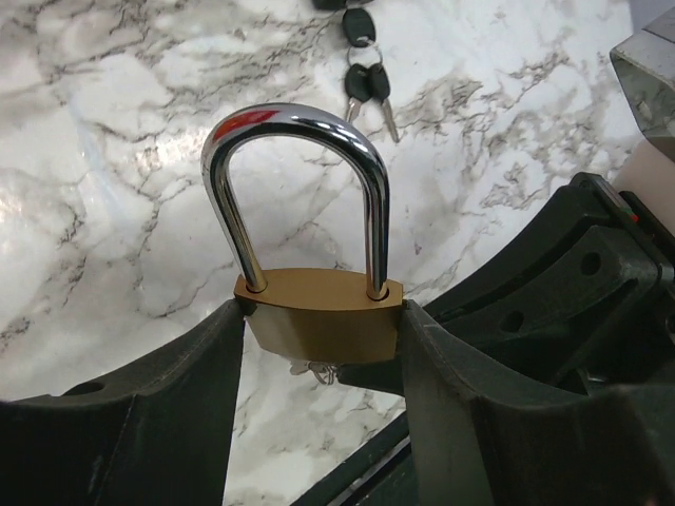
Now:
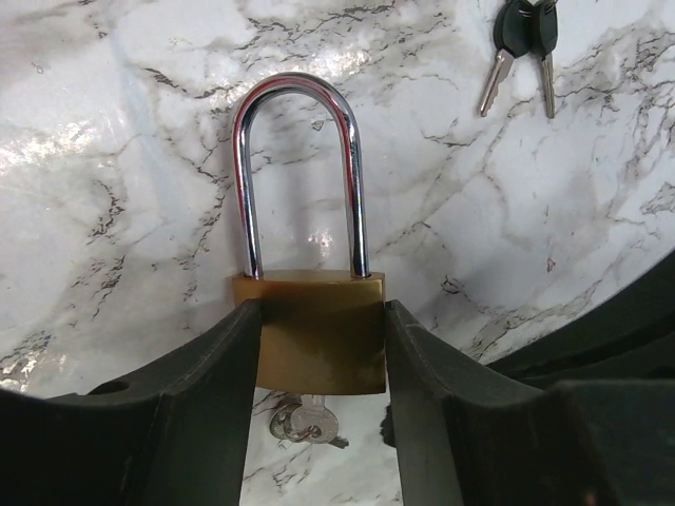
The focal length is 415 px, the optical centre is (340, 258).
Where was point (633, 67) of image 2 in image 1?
[451, 105]
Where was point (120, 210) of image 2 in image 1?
[81, 223]
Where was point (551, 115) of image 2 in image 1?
[396, 140]
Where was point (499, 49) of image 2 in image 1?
[350, 97]
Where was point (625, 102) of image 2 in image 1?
[451, 129]
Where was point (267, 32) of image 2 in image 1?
[180, 95]
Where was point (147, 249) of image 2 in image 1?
[103, 251]
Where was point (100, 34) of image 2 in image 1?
[61, 102]
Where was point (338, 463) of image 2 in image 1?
[270, 418]
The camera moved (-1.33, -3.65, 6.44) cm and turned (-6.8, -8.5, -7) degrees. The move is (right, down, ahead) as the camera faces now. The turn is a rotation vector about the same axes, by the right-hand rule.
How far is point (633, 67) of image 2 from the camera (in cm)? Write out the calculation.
Match in image 1: (451, 105)
Lens distortion: small
Without the rotation = (451, 105) rotated by (6.8, 8.5, 7) degrees = (552, 56)
Parallax in x = 552 − 633 = -81 px
Pixels from centre = 552 − 340 = 212 px
Depth = (focal length × move right − pixels from centre × move ahead) ÷ parallax = (415 × (-1.33) − 212 × 6.44) ÷ (-81) = (-551.95 − 1365.28) ÷ (-81) = -1917.23 ÷ (-81) = 23.7 cm
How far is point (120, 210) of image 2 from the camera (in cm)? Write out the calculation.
Match in image 1: (81, 223)
Lens distortion: small
Without the rotation = (81, 223) rotated by (6.8, 8.5, 7) degrees = (164, 151)
Parallax in y = 151 − 210 = -59 px
Pixels from centre = 151 − 258 = -107 px
Depth = (focal length × move down − pixels from centre × move ahead) ÷ parallax = (415 × (-3.65) − (-107) × 6.44) ÷ (-59) = (-1514.75 − (-689.08)) ÷ (-59) = -825.67 ÷ (-59) = 14.0 cm
